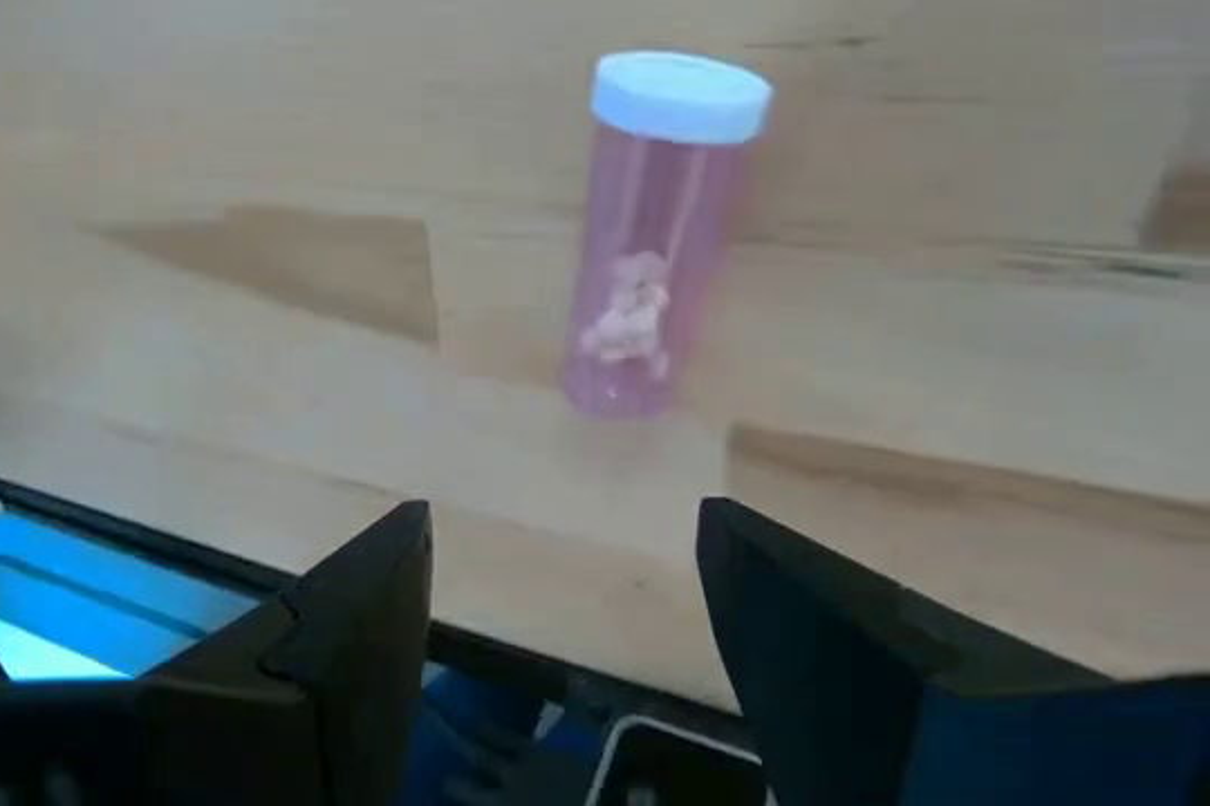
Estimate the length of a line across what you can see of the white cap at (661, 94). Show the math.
Actual size ≈ 2.7 cm
Endpoints: (592, 85), (767, 110)
Size in pixels = √((767 - 592)² + (110 - 85)²) = 177 px
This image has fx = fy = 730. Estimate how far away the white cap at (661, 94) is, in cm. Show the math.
Distance = focal length × actual size / size in pixels = 730 × 2.7 / 177 = 11.1 cm
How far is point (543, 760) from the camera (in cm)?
19.8
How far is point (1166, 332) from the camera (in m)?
0.11
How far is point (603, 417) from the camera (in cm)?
16.4
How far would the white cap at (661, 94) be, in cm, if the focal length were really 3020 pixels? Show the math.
Distance = focal length × actual size / size in pixels = 3020 × 2.7 / 177 = 46.1 cm
